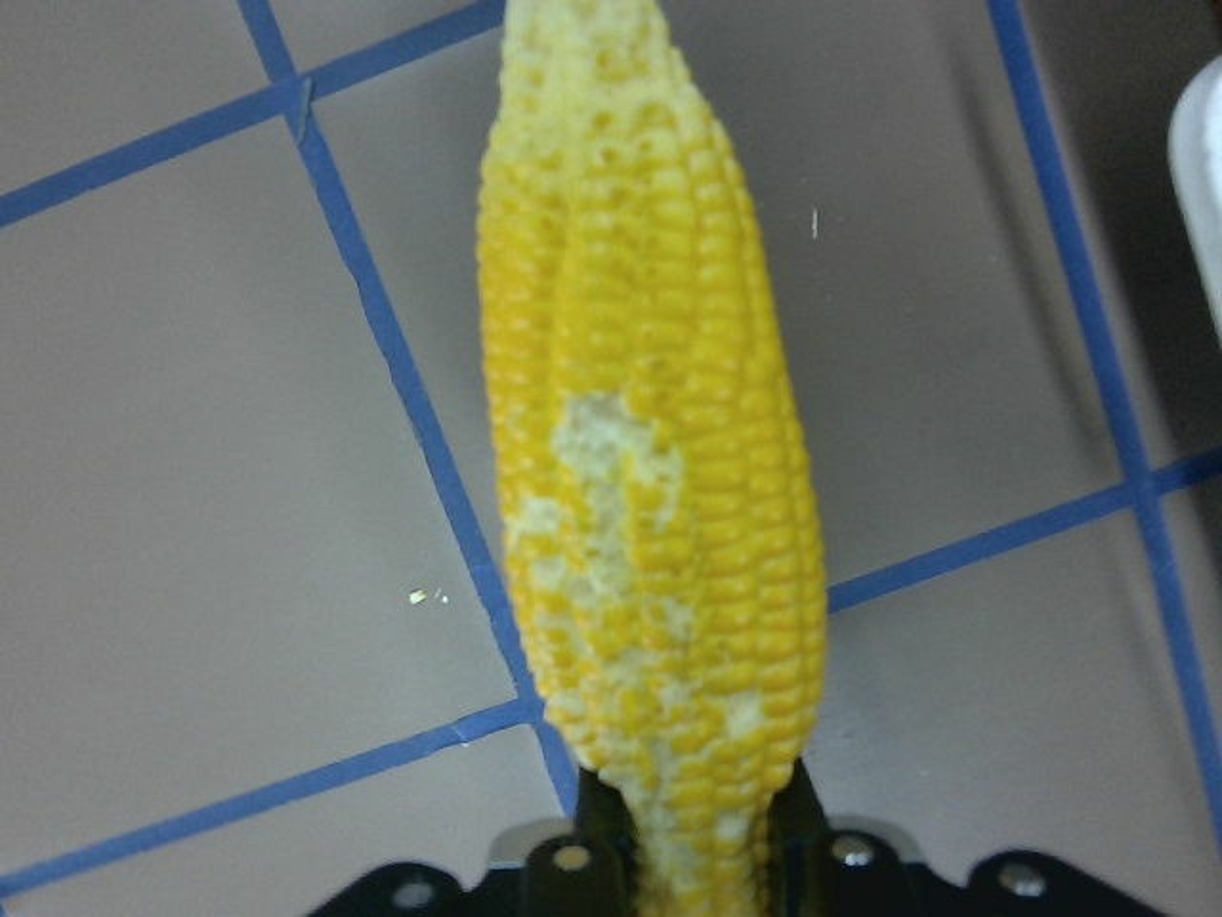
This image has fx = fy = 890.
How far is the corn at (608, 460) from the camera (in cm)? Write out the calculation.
Real size ~ 4.2 cm
Edge pixels: (498, 472), (801, 440)
Apparent size = sqrt((801 - 498)**2 + (472 - 440)**2) = 305 px
Distance = focal length * real size / apparent size = 890 * 4.2 / 305 = 12.3 cm
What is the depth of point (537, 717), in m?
0.346
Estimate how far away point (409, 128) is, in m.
0.310
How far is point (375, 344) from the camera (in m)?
0.322
